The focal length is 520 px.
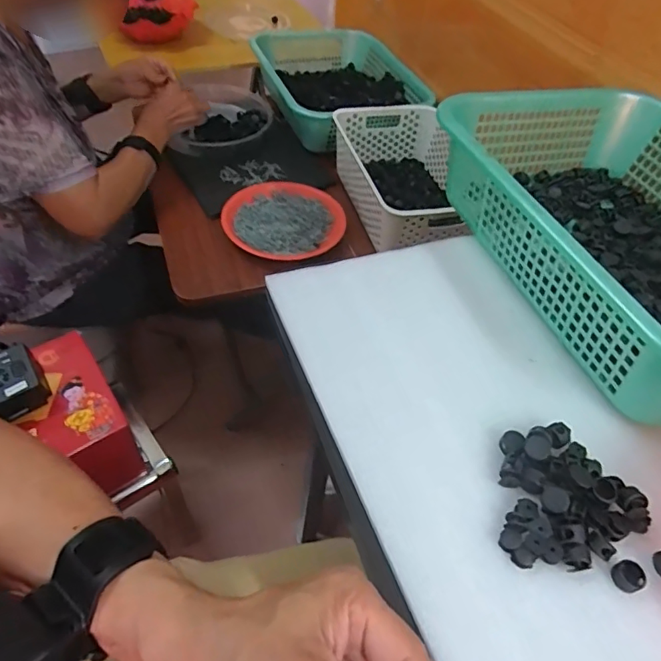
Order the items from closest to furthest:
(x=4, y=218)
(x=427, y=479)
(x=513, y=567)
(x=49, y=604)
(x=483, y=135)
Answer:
(x=49, y=604) < (x=513, y=567) < (x=427, y=479) < (x=483, y=135) < (x=4, y=218)

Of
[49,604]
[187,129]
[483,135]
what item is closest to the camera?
[49,604]

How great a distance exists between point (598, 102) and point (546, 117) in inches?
2.81

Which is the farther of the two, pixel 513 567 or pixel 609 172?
pixel 609 172

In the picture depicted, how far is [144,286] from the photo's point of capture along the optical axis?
34.94 inches

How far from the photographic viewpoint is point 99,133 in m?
1.01

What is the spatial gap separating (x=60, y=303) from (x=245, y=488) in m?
0.54

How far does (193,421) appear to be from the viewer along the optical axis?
1.15 meters

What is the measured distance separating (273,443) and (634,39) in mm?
945

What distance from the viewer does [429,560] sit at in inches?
12.63

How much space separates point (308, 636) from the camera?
0.745ft

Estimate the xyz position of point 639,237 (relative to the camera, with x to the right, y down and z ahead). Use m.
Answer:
(0.318, -0.096, 0.526)

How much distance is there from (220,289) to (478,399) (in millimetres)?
462

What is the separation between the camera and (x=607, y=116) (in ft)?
1.97

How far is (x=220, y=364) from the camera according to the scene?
3.824 ft

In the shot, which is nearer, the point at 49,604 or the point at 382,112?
the point at 49,604

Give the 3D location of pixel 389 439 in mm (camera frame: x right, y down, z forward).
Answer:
(42, 78, 372)

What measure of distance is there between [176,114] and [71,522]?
75.9 centimetres

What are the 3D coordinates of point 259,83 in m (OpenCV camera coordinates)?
(-0.228, -0.797, 1.647)

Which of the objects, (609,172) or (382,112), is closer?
(609,172)

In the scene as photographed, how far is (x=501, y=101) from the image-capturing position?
54.7 cm

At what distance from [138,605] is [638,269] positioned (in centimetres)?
47.6

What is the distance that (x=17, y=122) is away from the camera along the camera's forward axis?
652 millimetres
